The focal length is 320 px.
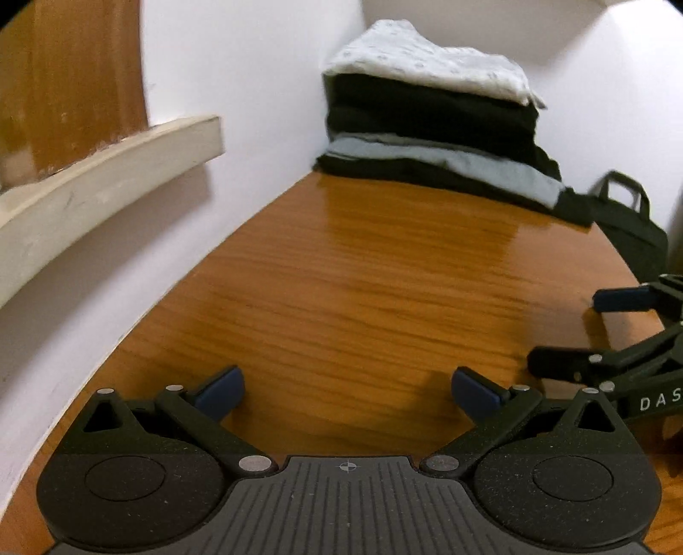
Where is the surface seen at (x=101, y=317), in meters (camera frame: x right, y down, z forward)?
(-0.143, 0.018, 0.140)

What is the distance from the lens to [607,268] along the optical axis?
9.44 inches

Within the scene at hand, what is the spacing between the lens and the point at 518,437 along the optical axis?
70 millimetres

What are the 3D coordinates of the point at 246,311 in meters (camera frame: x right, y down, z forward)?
(-0.062, 0.016, 0.183)

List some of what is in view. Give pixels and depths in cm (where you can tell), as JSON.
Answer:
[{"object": "white wall", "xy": [239, 64], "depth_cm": 20.6}, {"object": "cream ledge", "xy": [106, 167], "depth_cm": 9.7}, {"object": "glossy orange-brown wooden worktop", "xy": [341, 278], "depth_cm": 21.2}, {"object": "loop handle", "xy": [644, 201]}]

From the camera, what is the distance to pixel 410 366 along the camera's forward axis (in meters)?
0.154

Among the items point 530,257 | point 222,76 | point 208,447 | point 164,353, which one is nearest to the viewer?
point 208,447

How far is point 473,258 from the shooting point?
0.780 feet

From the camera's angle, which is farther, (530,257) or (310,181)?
(310,181)

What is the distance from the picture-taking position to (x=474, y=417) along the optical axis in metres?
0.104

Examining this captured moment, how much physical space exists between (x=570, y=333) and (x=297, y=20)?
402 mm

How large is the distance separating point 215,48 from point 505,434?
27.8cm

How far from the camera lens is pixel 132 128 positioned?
0.402ft

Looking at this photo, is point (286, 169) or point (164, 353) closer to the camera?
point (164, 353)

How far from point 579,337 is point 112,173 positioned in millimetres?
276

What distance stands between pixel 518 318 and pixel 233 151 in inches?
9.93

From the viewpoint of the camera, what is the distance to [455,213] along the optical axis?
304 millimetres

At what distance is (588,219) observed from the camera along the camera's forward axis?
320 millimetres
